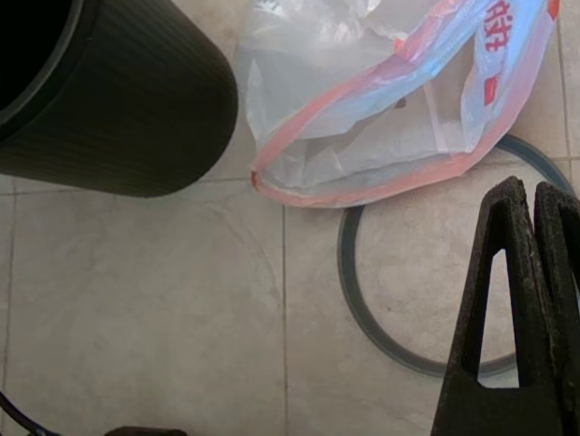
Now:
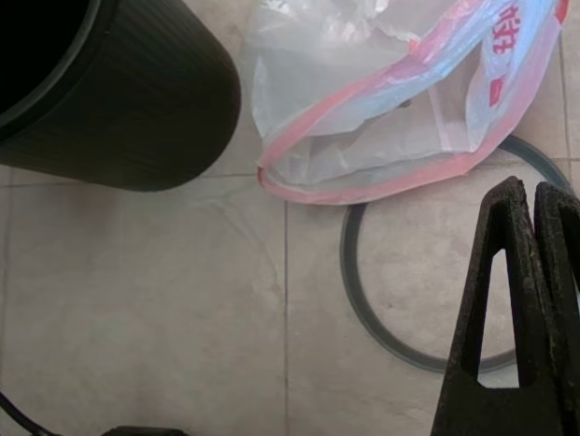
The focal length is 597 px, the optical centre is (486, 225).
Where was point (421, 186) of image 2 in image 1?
[419, 187]
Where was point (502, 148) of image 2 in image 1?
[500, 148]
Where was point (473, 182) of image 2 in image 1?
[472, 183]
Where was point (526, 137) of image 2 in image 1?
[524, 136]
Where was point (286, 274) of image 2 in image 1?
[284, 278]
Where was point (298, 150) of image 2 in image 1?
[292, 153]
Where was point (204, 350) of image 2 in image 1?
[203, 355]
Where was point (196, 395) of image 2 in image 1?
[196, 400]
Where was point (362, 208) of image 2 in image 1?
[360, 210]
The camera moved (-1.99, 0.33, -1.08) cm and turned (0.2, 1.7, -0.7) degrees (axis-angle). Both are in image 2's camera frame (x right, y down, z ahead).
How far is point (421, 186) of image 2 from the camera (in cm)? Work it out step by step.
Same point in image 1: (419, 187)
Lens distortion: small
Without the rotation = (419, 187) rotated by (-0.2, -1.7, 0.7) degrees = (401, 188)
Disparity in x = 401 − 421 = -20 px
Pixels from centre = 401 − 486 = -85 px
Depth = (focal length × move right − pixels from centre × move ahead) / disparity = (597 × (-1.99) − (-85) × (-1.08)) / (-20) = (-1188.03 − 91.8) / (-20) = -1279.83 / (-20) = 64.0 cm
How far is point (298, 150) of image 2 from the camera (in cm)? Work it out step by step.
Same point in image 1: (292, 153)
Lens distortion: small
Without the rotation = (292, 153) rotated by (-0.2, -1.7, 0.7) degrees = (273, 152)
Disparity in x = 273 − 298 = -25 px
Pixels from centre = 273 − 486 = -213 px
Depth = (focal length × move right − pixels from centre × move ahead) / disparity = (597 × (-1.99) − (-213) × (-1.08)) / (-25) = (-1188.03 − 230.04) / (-25) = -1418.07 / (-25) = 56.7 cm
